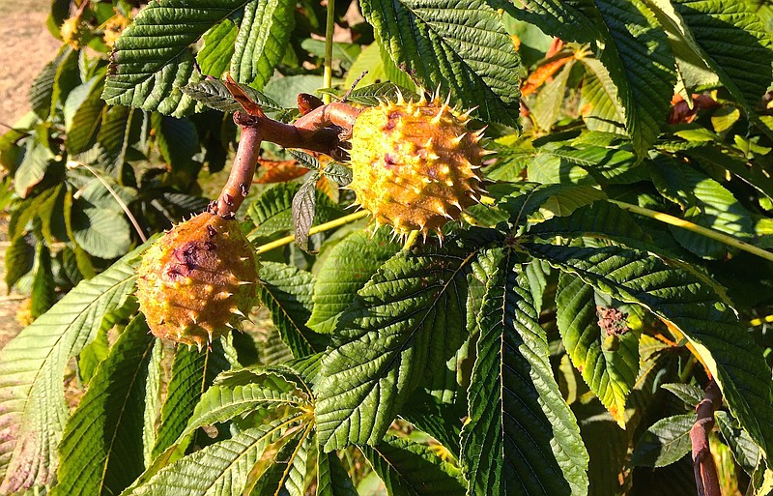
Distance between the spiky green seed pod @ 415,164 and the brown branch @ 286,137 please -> ~5.6 cm
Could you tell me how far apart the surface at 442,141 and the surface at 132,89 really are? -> ~14.4 cm
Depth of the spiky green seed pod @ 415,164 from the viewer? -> ~33.0 cm
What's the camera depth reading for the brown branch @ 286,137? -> ~35.9 cm
